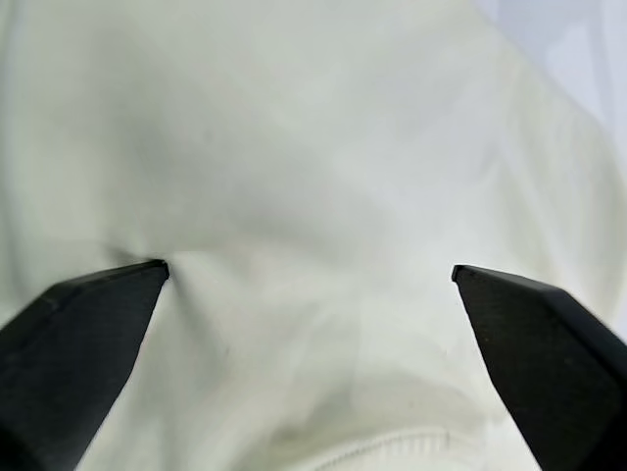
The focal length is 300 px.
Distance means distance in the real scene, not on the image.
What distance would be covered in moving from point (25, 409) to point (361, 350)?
102 millimetres

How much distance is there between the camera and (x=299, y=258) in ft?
0.362

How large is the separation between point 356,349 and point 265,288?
47 mm

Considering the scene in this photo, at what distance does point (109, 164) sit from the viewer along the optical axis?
0.084 meters

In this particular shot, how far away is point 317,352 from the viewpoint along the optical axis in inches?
4.52

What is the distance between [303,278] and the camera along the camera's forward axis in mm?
112

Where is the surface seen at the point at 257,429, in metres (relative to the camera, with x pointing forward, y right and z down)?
(0.103, -0.019, 0.061)

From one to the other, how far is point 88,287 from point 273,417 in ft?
0.243

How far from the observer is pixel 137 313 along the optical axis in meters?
0.081

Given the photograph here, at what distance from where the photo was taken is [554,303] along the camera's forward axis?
2.37 inches

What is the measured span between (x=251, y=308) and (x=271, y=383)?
0.028m

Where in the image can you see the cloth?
(313,197)

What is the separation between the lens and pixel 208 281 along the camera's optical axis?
97 millimetres

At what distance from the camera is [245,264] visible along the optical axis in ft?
0.335

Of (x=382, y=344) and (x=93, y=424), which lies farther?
(x=382, y=344)

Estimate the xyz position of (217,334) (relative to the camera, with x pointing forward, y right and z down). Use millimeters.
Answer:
(98, -31, 28)

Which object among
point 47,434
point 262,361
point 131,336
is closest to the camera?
point 47,434

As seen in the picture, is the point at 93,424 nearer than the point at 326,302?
Yes
